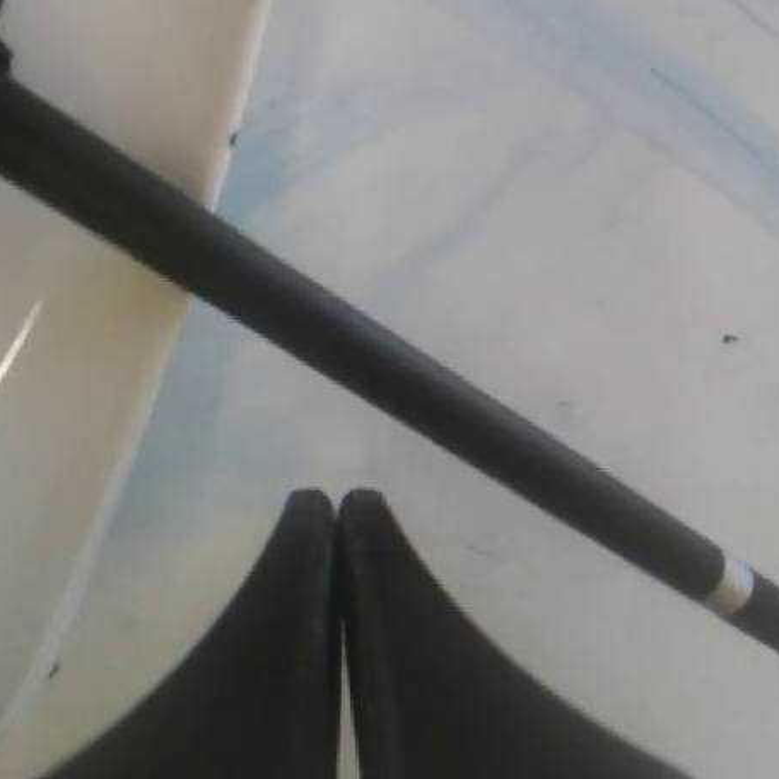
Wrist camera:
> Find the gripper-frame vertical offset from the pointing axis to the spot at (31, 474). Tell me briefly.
0.3 centimeters up relative to the gripper axis.
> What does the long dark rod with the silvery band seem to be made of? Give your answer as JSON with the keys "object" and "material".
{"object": "long dark rod", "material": "possibly plastic or coated metal"}
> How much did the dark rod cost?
Can't tell from the photo.
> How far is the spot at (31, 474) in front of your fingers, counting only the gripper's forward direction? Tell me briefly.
Close to 2.3 centimeters.
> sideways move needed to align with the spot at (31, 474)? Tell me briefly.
About 4.9 centimeters to the left, I think.
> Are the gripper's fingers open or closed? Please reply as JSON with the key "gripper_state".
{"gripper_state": "closed"}
